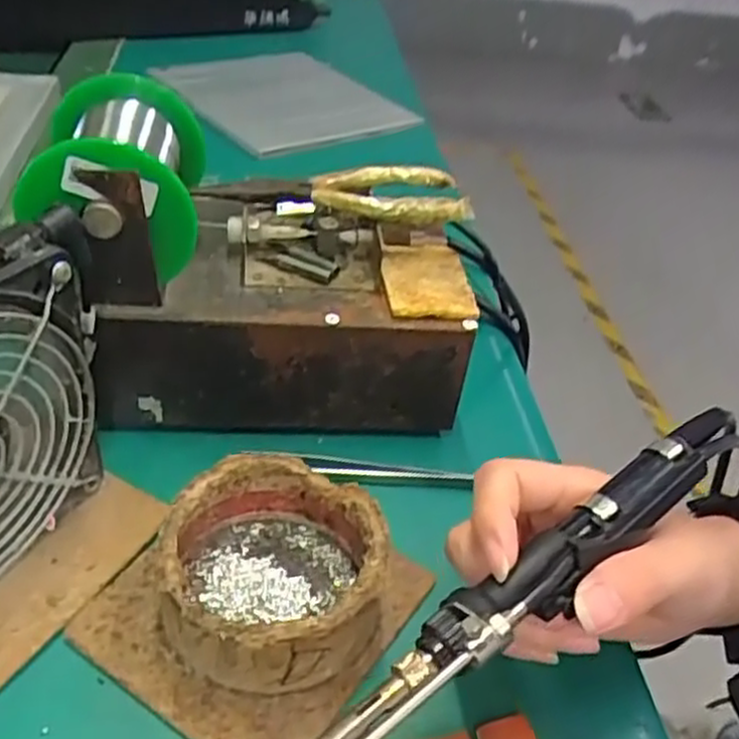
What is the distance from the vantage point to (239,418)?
0.376 m

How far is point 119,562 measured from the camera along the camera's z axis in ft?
1.028

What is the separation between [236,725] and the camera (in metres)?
0.268

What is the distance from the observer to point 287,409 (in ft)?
1.228

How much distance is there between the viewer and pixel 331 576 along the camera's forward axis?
12.59 inches

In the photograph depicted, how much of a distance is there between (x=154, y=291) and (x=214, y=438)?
0.082 metres

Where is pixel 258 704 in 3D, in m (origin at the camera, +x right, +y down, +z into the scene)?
(-0.039, 0.118, 0.274)

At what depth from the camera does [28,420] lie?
28.0 centimetres

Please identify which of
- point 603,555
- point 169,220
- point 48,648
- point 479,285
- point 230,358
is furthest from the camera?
point 479,285

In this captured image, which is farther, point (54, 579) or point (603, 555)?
point (54, 579)

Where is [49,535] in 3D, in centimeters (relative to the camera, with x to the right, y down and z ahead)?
(-13.0, 6.7, 31.7)

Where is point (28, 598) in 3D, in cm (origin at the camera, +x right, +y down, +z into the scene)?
(-12.8, 8.6, 29.4)

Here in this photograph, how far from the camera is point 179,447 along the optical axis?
14.88 inches

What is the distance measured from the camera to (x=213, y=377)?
14.13 inches

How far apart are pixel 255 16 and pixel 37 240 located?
2.421 ft

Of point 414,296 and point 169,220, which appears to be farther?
point 414,296

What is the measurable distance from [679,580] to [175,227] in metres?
0.228

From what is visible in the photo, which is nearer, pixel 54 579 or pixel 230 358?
pixel 54 579

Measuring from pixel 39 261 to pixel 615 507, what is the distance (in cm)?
21.0

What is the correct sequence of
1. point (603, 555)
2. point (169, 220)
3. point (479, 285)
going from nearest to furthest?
point (603, 555)
point (169, 220)
point (479, 285)

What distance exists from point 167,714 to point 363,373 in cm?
16.6

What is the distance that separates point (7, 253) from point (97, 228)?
0.056 meters

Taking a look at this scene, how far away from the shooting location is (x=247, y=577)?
0.309 meters
